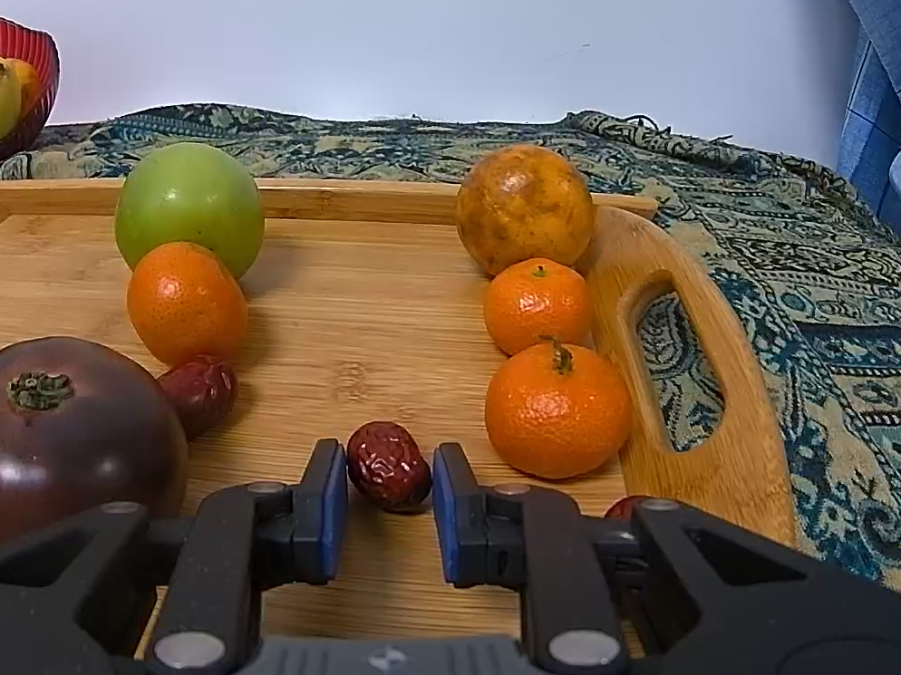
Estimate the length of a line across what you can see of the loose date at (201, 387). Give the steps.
Actual size: about 2.1 cm
Opposite edges: (188, 361), (220, 422)
Size in pixels = sqrt((220 - 188)^2 + (422 - 361)^2) = 69 px
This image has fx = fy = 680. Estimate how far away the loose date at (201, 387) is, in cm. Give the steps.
Depth = focal length * actual size / size in pixels = 680 * 2.1 / 69 = 20.7 cm
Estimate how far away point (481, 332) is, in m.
0.241
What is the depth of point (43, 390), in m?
0.141
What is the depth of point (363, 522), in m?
0.169
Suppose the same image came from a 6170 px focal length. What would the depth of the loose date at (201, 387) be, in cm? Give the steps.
Depth = focal length * actual size / size in pixels = 6170 * 2.1 / 69 = 187.8 cm
